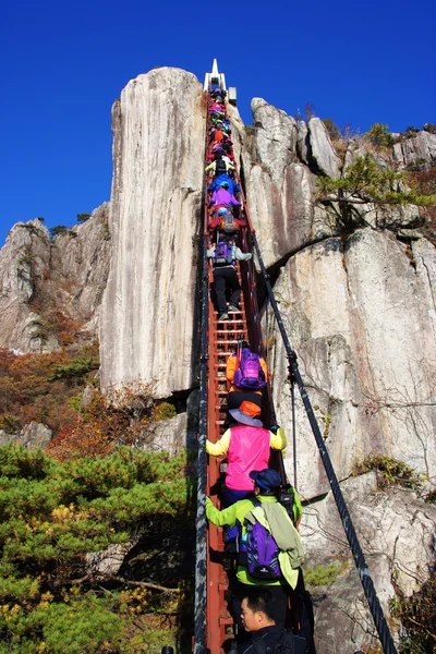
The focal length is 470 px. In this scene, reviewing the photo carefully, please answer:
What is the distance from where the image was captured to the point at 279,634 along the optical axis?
265 cm

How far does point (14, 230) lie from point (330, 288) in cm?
4613

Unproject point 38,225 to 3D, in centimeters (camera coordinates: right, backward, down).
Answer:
(-2053, -5325, -1167)

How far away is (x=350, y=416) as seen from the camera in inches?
458

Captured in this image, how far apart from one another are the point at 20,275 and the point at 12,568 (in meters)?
44.0

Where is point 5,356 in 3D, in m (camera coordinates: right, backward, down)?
(-17.14, -37.59, 2.42)

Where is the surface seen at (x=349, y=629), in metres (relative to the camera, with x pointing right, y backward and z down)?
(2.50, -8.84, 5.75)

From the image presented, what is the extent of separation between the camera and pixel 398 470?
1161 cm

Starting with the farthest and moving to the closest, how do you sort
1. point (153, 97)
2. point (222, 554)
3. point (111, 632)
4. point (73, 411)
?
point (73, 411) → point (153, 97) → point (111, 632) → point (222, 554)

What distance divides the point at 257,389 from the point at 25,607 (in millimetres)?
4929

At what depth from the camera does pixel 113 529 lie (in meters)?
7.59

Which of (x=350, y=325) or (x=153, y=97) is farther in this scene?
(x=153, y=97)

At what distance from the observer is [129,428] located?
1467 centimetres

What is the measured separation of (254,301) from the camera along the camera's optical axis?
8.02 meters

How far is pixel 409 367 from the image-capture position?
12.4m

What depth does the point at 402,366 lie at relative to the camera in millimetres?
12430

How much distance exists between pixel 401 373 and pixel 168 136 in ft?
38.2

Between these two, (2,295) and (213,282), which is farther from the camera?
(2,295)

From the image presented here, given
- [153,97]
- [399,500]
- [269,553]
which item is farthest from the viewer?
[153,97]

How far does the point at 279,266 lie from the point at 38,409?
1815cm

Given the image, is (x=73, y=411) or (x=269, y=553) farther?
(x=73, y=411)

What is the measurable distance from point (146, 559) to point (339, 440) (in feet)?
17.2

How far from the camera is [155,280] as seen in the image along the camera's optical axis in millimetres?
15922
